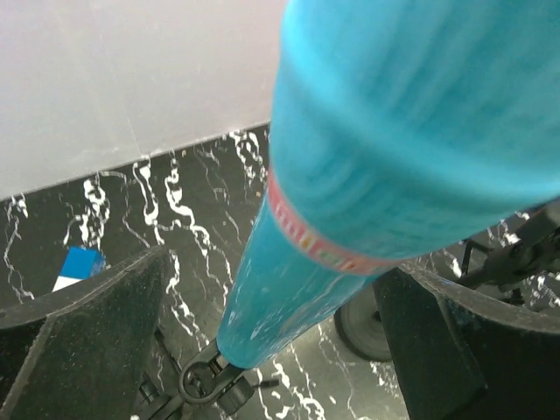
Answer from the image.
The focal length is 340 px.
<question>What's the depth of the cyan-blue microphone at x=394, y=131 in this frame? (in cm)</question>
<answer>Around 3.9 centimeters.</answer>
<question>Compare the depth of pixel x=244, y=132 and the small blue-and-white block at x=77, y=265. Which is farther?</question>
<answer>Pixel x=244, y=132 is the more distant one.</answer>
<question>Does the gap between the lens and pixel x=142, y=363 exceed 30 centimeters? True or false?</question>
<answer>false</answer>
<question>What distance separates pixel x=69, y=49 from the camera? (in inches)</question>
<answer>Looks like 13.5 inches.</answer>
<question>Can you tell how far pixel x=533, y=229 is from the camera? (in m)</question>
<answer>0.193 meters, roughly.</answer>
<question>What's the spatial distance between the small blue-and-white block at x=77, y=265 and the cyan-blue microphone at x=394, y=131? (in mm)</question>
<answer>Roughly 452 millimeters.</answer>
